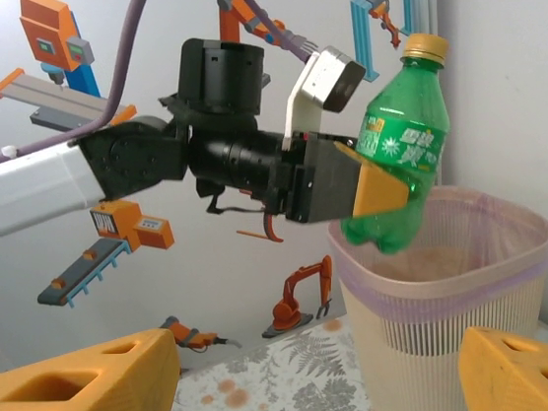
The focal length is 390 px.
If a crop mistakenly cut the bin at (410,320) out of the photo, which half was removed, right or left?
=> right
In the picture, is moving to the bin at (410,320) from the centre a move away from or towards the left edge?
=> away from
